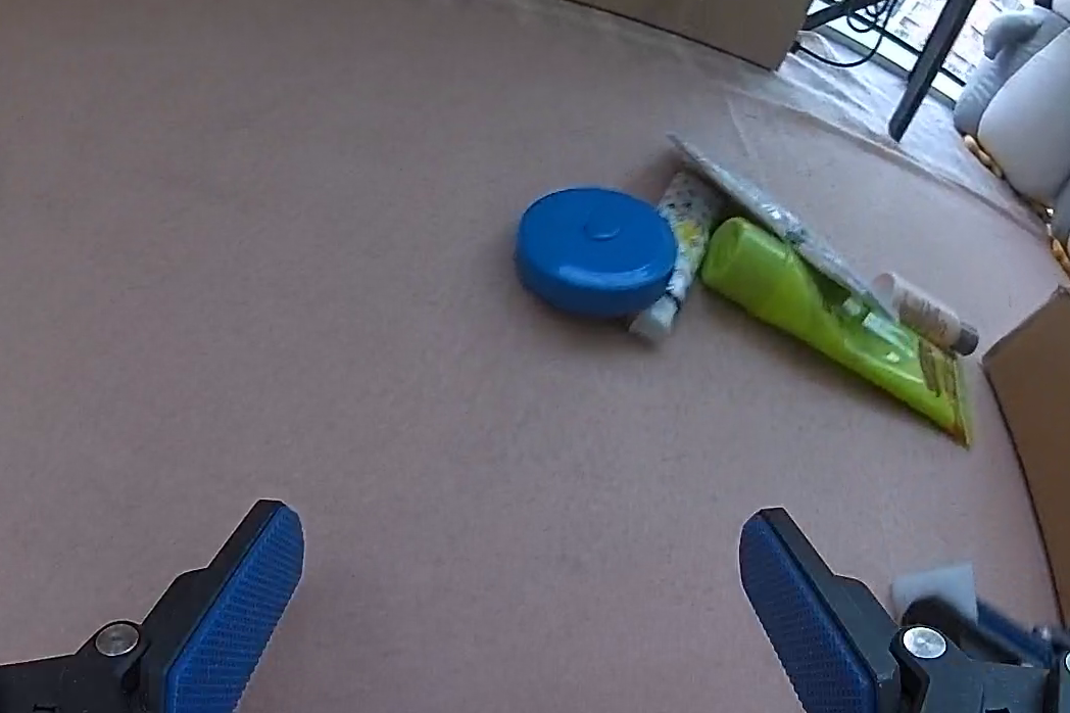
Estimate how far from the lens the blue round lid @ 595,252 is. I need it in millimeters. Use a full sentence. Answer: The blue round lid @ 595,252 appears at a camera distance of 183 mm.
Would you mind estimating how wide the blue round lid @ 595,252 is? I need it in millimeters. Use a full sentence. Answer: The breadth of the blue round lid @ 595,252 is about 48 mm.
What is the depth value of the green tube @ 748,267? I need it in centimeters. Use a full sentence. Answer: From where the picture was taken, the green tube @ 748,267 is about 20.1 cm away.
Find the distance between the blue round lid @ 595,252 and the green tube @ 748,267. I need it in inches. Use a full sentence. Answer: The Euclidean distance from the blue round lid @ 595,252 to the green tube @ 748,267 measures 2.3 in.
